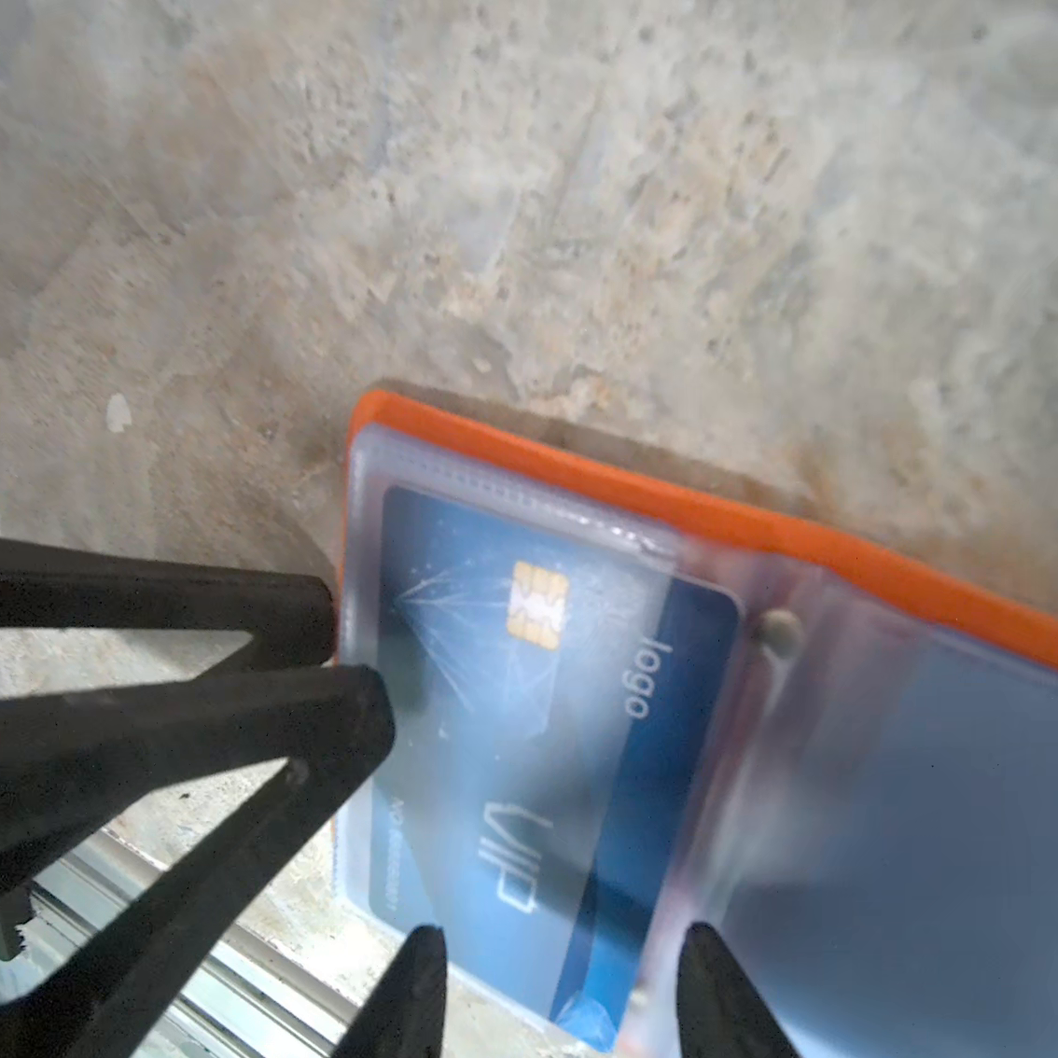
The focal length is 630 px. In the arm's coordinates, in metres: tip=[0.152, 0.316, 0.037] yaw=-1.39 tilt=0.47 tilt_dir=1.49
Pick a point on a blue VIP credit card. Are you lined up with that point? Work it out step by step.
Blue VIP credit card: pixel (511, 738)
Spot straight below the gripper: (587, 884)
Gap right in the image ≈ -0.014 m
Gap up in the image ≈ 0.024 m
Image right, in the arm's axes = (cos(yaw), sin(yaw)) = (cos(-1.39), sin(-1.39)) = (0.180, -0.984)
Image up, in the arm's axes = (-sin(yaw), cos(yaw)) = (0.984, 0.180)
Move = gap right × image right + gap up × image up = -0.014 × (0.180, -0.984) + 0.024 × (0.984, 0.180) = (0.021, 0.018) m
Target = tip + move = (0.152, 0.316) + (0.021, 0.018) = (0.173, 0.334) m
Length of the move = √(0.021² + 0.018²) = 0.028 m
Lined up (within 0.02 m)? 0.028 ≥ 0.02, so no
